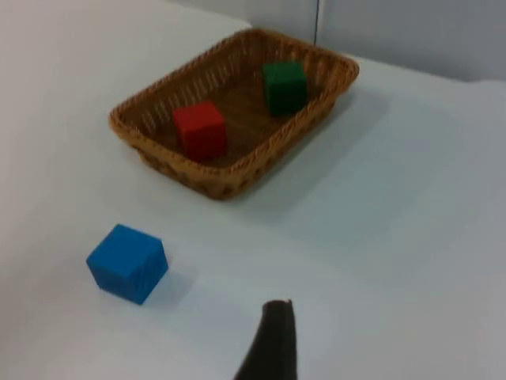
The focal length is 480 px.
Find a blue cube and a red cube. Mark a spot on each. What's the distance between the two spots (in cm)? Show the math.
Blue cube: pixel (127, 264), depth ≈ 43.0 cm
Red cube: pixel (199, 123), depth ≈ 54.5 cm
Difference across the image ≈ 15.4 cm
Depth difference = 54.5 - 43.0 = 11.5 cm
Total distance = √(difference across the image² + depth difference²) = √(15.4² + 11.5²) = 19.2 cm
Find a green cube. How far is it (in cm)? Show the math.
Location: (285, 83)
Opposite edges: (282, 62), (288, 113)
Size in the image = √((288 - 282)² + (113 - 62)²) = 51 px
Physical size ≈ 6.4 cm
Distance = focal length × physical size / size in the image = 480 × 6.4 / 51 = 60.2 cm
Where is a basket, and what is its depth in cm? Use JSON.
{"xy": [224, 75], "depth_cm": 67.7}
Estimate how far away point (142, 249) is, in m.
0.441
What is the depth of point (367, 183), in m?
0.560
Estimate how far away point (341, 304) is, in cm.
45.1
